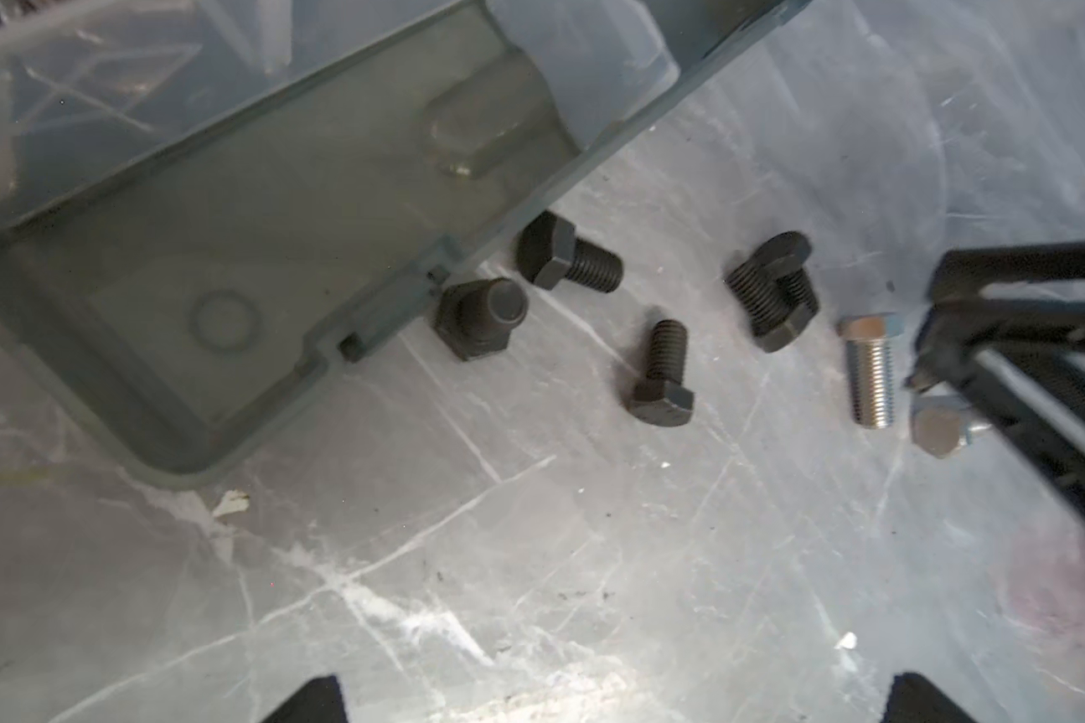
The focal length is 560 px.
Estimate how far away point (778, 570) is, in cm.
24.0
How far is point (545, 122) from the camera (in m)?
0.194
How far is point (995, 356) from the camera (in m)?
0.149
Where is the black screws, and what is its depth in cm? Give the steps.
Location: (665, 373)
Endpoints: (653, 424), (685, 326)
Apparent size = √((685 − 653)² + (424 − 326)²) = 103 px
Real size ≈ 3.6 cm
Distance = focal length × real size ÷ apparent size = 560 × 3.6 ÷ 103 = 19.6 cm
